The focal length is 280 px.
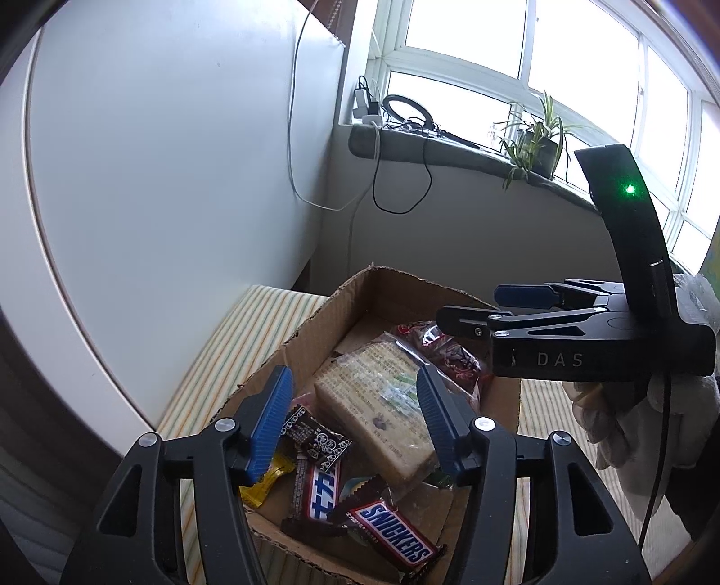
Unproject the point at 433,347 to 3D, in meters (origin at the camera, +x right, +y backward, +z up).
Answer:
(0.068, -0.233, -0.042)

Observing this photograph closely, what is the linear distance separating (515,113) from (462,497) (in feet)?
5.070

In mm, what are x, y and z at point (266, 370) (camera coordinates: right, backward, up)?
(-61, -178, -48)

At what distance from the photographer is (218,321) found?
0.285 metres

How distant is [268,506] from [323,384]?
0.338ft

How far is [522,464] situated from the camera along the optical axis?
0.061 m

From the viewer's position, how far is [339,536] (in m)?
0.124

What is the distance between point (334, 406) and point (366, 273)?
147 mm

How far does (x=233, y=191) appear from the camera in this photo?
255 millimetres

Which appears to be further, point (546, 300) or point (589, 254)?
point (589, 254)

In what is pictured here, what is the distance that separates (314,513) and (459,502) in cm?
10.5

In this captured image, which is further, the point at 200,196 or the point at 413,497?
the point at 200,196

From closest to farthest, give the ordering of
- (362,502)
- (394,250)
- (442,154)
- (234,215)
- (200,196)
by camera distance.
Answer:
1. (362,502)
2. (200,196)
3. (234,215)
4. (442,154)
5. (394,250)

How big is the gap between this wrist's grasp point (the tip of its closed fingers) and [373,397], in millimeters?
73

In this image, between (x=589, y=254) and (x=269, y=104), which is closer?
(x=269, y=104)

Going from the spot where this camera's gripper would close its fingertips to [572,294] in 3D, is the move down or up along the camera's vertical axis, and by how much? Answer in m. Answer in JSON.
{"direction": "up", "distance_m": 0.038}

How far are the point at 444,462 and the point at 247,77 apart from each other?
0.328 m

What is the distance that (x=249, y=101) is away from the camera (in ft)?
0.714

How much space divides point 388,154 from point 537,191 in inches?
15.16

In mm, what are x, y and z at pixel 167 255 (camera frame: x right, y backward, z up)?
(-147, -178, 34)

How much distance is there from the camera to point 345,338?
0.284 m

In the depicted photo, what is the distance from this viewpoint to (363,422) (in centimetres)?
17.7

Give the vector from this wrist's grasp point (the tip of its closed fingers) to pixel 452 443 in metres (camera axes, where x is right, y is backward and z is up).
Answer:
(0.029, 0.060, -0.008)

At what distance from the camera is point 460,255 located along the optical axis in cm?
67.9

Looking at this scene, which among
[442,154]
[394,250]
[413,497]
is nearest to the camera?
[413,497]

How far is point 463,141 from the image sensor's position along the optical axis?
1.003 metres

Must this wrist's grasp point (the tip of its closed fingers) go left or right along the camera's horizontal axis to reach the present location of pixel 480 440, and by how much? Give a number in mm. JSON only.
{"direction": "right", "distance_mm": 38}
